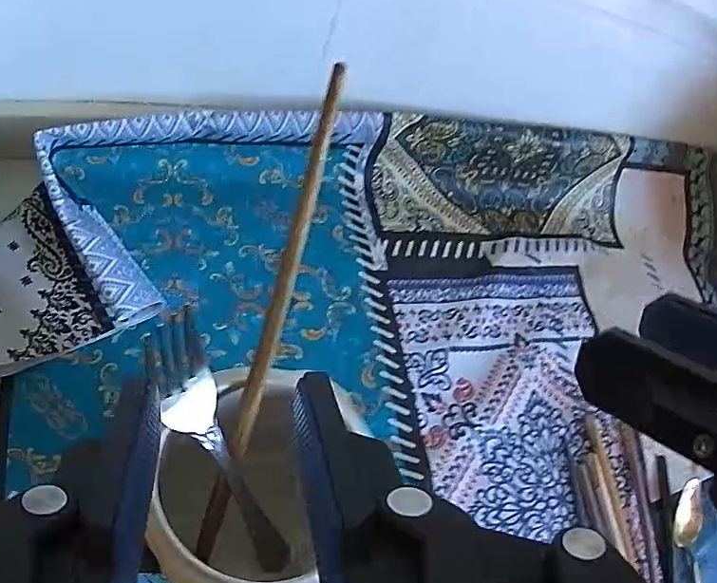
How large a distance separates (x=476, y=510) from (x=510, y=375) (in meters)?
0.092

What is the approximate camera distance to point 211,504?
0.208m

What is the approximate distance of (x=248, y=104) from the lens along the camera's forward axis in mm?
365

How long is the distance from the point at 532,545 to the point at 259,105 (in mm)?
342

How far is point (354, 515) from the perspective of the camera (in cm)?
8.2

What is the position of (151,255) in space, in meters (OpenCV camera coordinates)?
(-0.125, -0.021, 0.337)

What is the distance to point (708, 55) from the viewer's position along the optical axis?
397mm

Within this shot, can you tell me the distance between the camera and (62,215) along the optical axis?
0.285m

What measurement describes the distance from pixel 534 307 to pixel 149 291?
10.42 inches

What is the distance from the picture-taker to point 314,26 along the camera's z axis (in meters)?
0.326

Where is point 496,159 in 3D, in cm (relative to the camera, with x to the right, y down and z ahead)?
(10.8, -9.8, 43.2)

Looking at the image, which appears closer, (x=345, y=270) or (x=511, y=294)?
(x=345, y=270)

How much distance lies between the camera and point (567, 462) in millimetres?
350

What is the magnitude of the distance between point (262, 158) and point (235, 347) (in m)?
0.138

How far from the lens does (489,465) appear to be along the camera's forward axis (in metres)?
0.334

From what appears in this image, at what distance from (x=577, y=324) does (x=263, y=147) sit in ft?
0.855

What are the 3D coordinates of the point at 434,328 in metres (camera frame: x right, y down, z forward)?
(0.049, 0.024, 0.375)

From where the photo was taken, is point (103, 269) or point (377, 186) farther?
point (377, 186)

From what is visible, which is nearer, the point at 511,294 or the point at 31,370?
the point at 31,370

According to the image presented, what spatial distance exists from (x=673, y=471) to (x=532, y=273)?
0.614 feet

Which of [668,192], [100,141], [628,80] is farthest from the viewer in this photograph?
[668,192]

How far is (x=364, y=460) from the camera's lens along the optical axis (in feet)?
0.312

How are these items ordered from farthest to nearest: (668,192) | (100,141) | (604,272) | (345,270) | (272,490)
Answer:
(668,192) > (604,272) > (345,270) > (100,141) > (272,490)
